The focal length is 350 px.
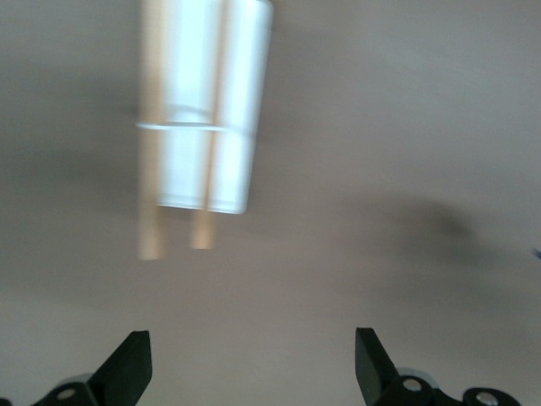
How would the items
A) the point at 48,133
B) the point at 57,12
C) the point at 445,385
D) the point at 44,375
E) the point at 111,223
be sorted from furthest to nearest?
the point at 445,385, the point at 44,375, the point at 111,223, the point at 48,133, the point at 57,12

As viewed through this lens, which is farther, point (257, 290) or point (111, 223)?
point (257, 290)

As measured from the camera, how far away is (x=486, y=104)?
0.40 m

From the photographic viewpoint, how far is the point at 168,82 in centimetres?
37.4

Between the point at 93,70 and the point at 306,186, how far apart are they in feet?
0.89

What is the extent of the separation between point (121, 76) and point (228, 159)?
14.4 centimetres

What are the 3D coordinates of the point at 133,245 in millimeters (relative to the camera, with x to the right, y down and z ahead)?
(-177, 55, 447)

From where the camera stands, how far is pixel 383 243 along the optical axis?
462 mm

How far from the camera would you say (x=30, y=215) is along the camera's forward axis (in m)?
0.43

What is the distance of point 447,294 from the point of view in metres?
0.49

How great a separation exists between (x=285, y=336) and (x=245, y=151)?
28.2cm

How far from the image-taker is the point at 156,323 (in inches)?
19.35

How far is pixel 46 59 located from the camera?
1.206ft

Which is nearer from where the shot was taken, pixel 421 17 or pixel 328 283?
pixel 421 17

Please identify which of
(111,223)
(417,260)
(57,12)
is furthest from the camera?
(417,260)

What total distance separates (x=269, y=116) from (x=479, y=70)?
247 millimetres

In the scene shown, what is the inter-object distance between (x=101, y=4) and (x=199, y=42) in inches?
4.09

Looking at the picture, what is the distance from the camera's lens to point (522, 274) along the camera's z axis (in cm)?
48.9

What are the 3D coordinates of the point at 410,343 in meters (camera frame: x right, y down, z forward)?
(0.215, 0.218, 0.525)

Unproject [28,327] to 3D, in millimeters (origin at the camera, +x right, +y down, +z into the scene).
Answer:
(-338, 175, 484)

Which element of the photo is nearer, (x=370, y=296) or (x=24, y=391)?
(x=370, y=296)

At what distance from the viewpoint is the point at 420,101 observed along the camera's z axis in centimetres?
39.9

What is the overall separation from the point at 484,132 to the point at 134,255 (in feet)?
1.53
